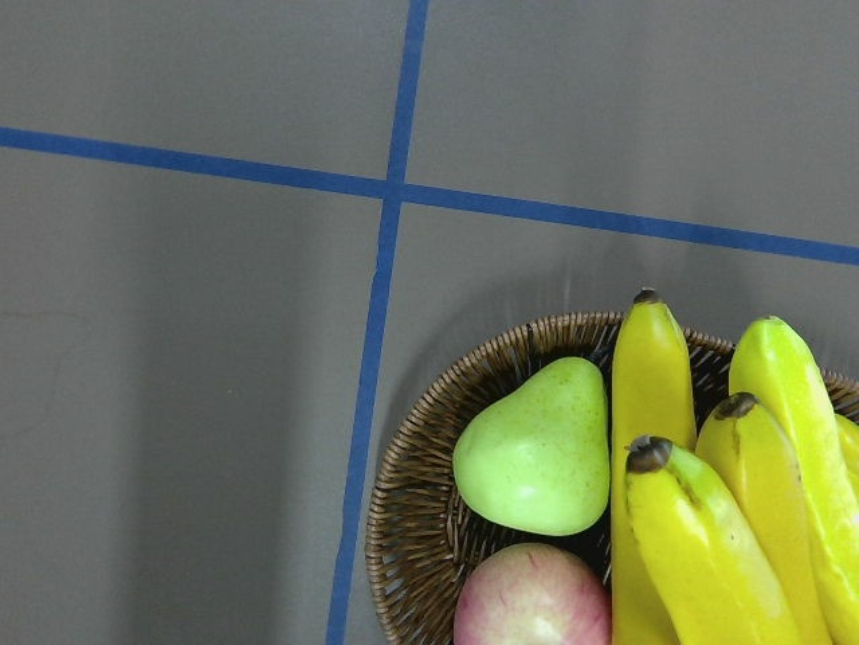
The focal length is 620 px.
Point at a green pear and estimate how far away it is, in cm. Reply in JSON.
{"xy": [537, 444], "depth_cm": 28.0}
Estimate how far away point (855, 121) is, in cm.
34.7
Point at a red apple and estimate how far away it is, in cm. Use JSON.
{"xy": [529, 598], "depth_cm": 28.5}
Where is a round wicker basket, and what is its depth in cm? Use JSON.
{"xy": [415, 524], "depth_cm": 33.2}
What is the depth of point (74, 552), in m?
0.34
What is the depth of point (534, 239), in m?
0.34
